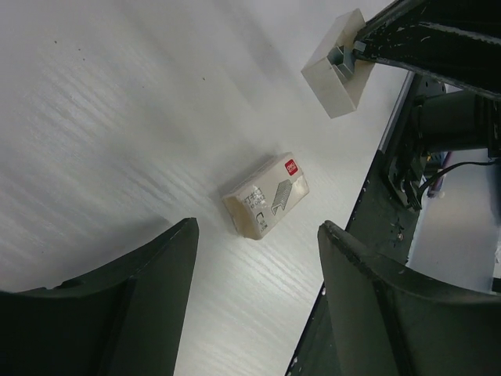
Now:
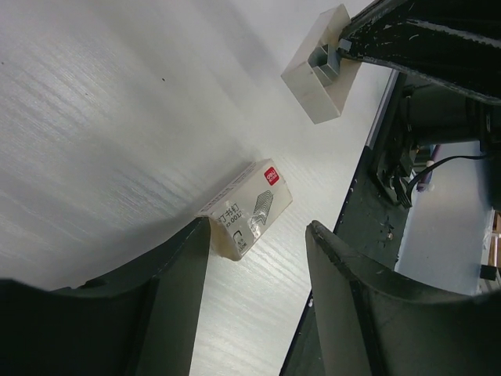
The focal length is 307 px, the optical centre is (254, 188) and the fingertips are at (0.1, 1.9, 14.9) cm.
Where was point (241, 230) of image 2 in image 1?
[263, 212]
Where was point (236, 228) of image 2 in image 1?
[259, 210]
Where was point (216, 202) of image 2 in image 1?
[242, 186]
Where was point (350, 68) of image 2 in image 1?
[364, 69]
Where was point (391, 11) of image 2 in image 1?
[405, 14]
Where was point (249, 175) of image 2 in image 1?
[271, 165]
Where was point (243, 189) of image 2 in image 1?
[266, 176]
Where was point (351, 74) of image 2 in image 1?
[364, 74]
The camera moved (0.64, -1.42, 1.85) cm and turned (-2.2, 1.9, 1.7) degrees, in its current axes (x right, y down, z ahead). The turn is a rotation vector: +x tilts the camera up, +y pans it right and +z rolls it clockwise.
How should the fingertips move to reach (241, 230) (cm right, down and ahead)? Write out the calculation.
Same point in image 1: (263, 212)
Lens distortion: small
With the camera's turn undone = (263, 212) rotated by (2.2, -1.9, -1.7) degrees = (253, 200)
Parallax in y = 200 − 230 = -30 px
Pixels from centre = 200 − 188 = 12 px
Depth = (focal length × move down − pixels from centre × move ahead) / parallax = (307 × (-1.42) − 12 × 1.85) / (-30) = (-435.94 − 22.2) / (-30) = -458.14 / (-30) = 15.3 cm
Right of the camera = (x − centre x) × depth / focal length = (241 − 254) × 15.3 / 307 = -0.6 cm
Down from the camera = (y − centre y) × depth / focal length = (230 − 188) × 15.3 / 307 = 2.1 cm
From the fingertips = (right, down, depth) − fingertips = (-0.6, 2.1, 15.3) − (0.1, 1.9, 14.9) = (-0.7, 0.2, 0.4) cm
Between the fingers? yes
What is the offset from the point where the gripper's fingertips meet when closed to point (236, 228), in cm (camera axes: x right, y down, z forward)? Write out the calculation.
Same point in image 1: (259, 210)
Lens distortion: small
With the camera's turn undone = (259, 210) rotated by (2.2, -1.9, -1.7) degrees = (249, 198)
Parallax in y = 198 − 228 = -30 px
Pixels from centre = 198 − 188 = 10 px
Depth = (focal length × move down − pixels from centre × move ahead) / parallax = (307 × (-1.42) − 10 × 1.85) / (-30) = (-435.94 − 18.5) / (-30) = -454.44 / (-30) = 15.1 cm
Right of the camera = (x − centre x) × depth / focal length = (236 − 254) × 15.1 / 307 = -0.9 cm
Down from the camera = (y − centre y) × depth / focal length = (228 − 188) × 15.1 / 307 = 2.0 cm
From the fingertips = (right, down, depth) − fingertips = (-0.9, 2.0, 15.1) − (0.1, 1.9, 14.9) = (-1.0, 0.1, 0.2) cm
Between the fingers? yes
